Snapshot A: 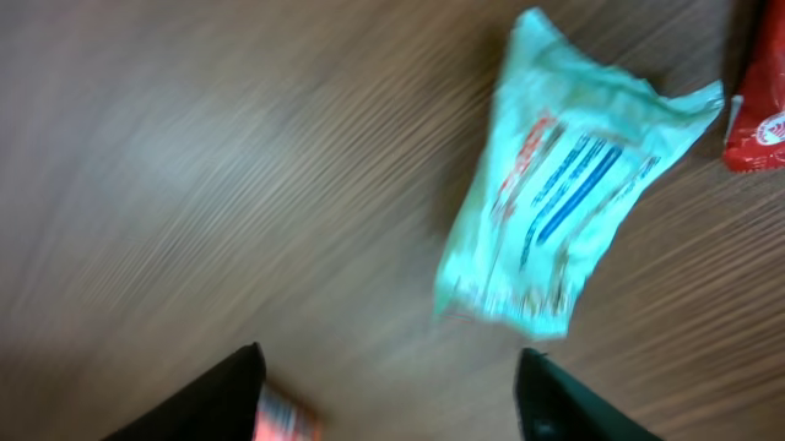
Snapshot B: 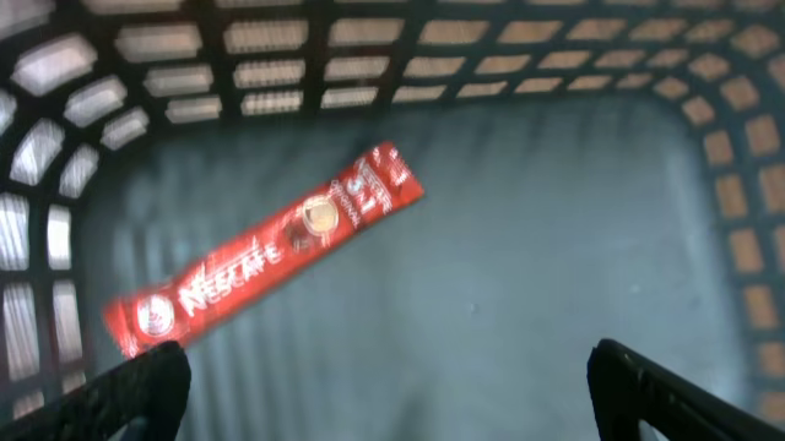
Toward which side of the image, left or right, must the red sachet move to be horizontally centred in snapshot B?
right

